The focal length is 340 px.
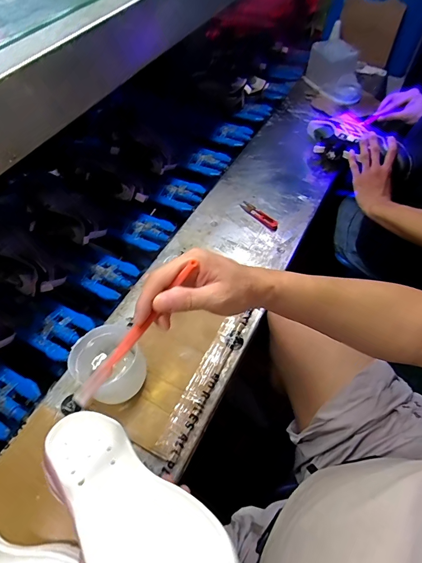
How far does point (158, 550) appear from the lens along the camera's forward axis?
27.7 centimetres

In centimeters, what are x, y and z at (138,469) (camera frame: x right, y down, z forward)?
(-7.3, 19.0, 34.4)

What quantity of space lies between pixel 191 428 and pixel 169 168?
0.612 meters

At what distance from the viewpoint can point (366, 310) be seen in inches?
14.75

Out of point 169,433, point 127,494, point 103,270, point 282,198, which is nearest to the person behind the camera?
point 127,494

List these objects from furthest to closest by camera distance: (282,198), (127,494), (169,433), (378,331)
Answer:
(282,198) → (169,433) → (378,331) → (127,494)

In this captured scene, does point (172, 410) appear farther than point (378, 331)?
Yes

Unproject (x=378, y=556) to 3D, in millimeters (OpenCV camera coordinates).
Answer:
(141, 231, 285)

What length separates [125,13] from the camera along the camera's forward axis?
41.6cm

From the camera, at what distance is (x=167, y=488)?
0.323 metres

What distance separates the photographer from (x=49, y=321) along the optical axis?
0.620 meters

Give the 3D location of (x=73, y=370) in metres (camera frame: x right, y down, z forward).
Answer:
(-0.191, 0.124, 0.475)

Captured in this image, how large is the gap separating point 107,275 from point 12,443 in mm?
320

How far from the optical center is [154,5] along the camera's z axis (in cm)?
45.5

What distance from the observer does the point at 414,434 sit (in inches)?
18.57

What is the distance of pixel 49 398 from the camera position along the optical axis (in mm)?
516

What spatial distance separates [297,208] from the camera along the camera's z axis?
74.5cm

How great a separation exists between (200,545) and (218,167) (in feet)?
2.580

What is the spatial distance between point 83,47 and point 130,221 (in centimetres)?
41.5

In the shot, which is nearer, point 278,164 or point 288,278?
point 288,278

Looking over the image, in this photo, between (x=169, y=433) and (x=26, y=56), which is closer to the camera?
(x=26, y=56)

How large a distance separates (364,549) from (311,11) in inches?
58.51
